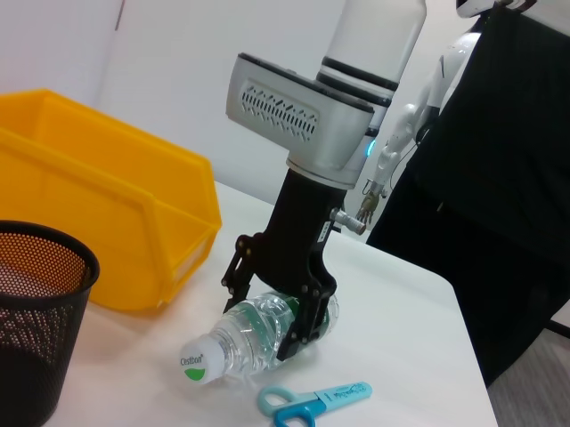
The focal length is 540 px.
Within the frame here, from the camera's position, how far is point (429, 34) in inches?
93.50

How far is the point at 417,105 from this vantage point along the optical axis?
224.6 centimetres

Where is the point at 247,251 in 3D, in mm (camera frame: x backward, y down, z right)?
(-438, 29, -26)

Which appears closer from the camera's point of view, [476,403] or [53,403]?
[53,403]

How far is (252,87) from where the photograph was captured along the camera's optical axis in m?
0.373

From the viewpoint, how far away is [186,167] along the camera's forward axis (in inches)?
21.02

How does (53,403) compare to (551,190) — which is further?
(551,190)

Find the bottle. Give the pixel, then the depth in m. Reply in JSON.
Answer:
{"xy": [259, 334], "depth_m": 0.429}

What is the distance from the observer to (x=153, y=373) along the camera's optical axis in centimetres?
41.4

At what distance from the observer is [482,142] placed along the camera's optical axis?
3.032 feet

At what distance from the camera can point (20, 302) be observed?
27.5cm

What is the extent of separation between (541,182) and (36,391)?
2.747 ft

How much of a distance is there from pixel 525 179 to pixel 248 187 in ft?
1.512

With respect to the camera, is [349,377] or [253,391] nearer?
[253,391]

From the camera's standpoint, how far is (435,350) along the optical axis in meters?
0.621

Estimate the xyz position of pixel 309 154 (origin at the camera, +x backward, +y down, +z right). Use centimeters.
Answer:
(-36.9, -4.2, 2.1)

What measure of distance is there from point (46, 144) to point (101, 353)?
246 mm

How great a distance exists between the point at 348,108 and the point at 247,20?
19.44 inches
